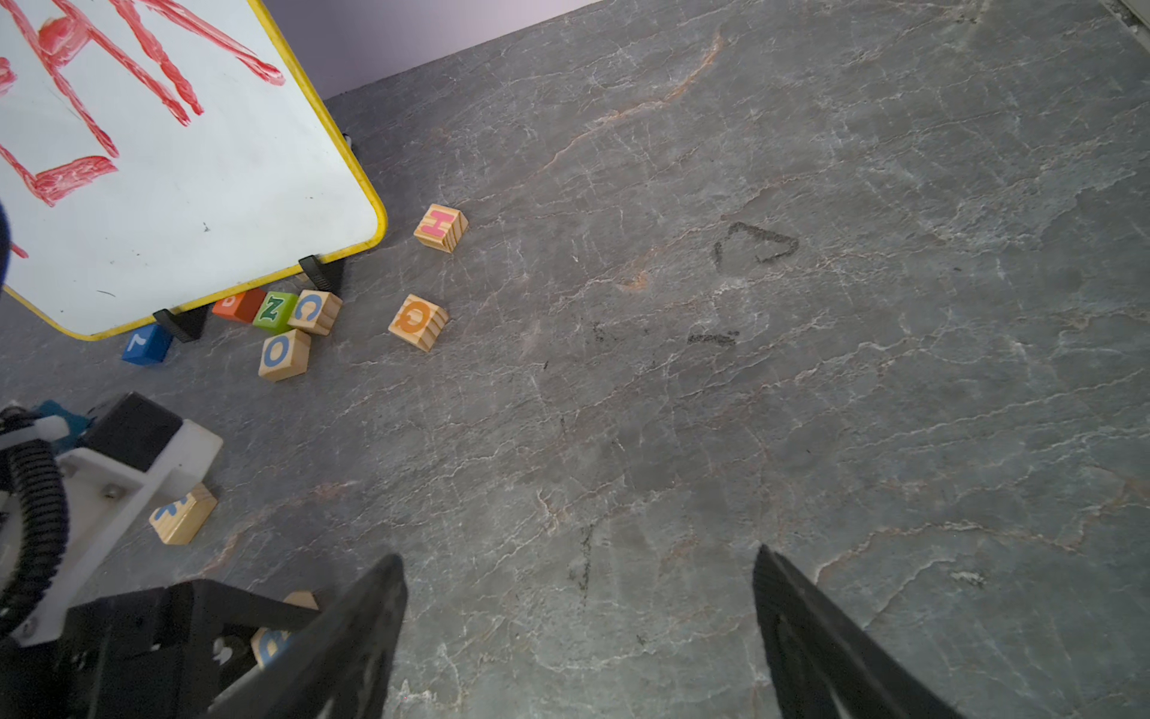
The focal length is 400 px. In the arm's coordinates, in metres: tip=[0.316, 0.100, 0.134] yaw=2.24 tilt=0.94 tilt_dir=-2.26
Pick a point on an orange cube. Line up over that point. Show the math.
Orange cube: pixel (237, 308)
Going straight down, the gripper lands at: (647, 570)
Offset right in the image ≈ -0.327 m
Offset up in the image ≈ 0.175 m
Image right, in the arm's axes = (cos(yaw), sin(yaw)) = (cos(2.24), sin(2.24)) = (-0.620, 0.784)
Image up, in the arm's axes = (-sin(yaw), cos(yaw)) = (-0.784, -0.620)
Move = offset right × image right + offset up × image up = -0.327 × (-0.620, 0.784) + 0.175 × (-0.784, -0.620) = (0.066, -0.365) m
Goal = tip + move = (0.316, 0.100) + (0.066, -0.365) = (0.382, -0.265) m
Distance to move = √(0.066² + (-0.365)²) = 0.371 m
Already lined up (within 0.02 m)? 0.371 ≥ 0.02, so no
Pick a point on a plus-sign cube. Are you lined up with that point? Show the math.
Plus-sign cube: pixel (441, 228)
Going straight down, the gripper lands at: (647, 570)
Offset right in the image ≈ -0.142 m
Offset up in the image ≈ 0.216 m
Image right, in the arm's axes = (cos(yaw), sin(yaw)) = (cos(2.24), sin(2.24)) = (-0.620, 0.784)
Image up, in the arm's axes = (-sin(yaw), cos(yaw)) = (-0.784, -0.620)
Move = offset right × image right + offset up × image up = -0.142 × (-0.620, 0.784) + 0.216 × (-0.784, -0.620) = (-0.081, -0.245) m
Goal = tip + move = (0.316, 0.100) + (-0.081, -0.245) = (0.235, -0.145) m
Distance to move = √((-0.081)² + (-0.245)²) = 0.258 m
Lined up (within 0.02 m)? 0.258 ≥ 0.02, so no
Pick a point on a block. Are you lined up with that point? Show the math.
Block: pixel (421, 318)
Going straight down, the gripper lands at: (647, 570)
Offset right in the image ≈ -0.146 m
Offset up in the image ≈ 0.143 m
Image right, in the arm's axes = (cos(yaw), sin(yaw)) = (cos(2.24), sin(2.24)) = (-0.620, 0.784)
Image up, in the arm's axes = (-sin(yaw), cos(yaw)) = (-0.784, -0.620)
Move = offset right × image right + offset up × image up = -0.146 × (-0.620, 0.784) + 0.143 × (-0.784, -0.620) = (-0.022, -0.203) m
Goal = tip + move = (0.316, 0.100) + (-0.022, -0.203) = (0.294, -0.103) m
Distance to move = √((-0.022)² + (-0.203)²) = 0.204 m
Lined up (within 0.02 m)? 0.204 ≥ 0.02, so no
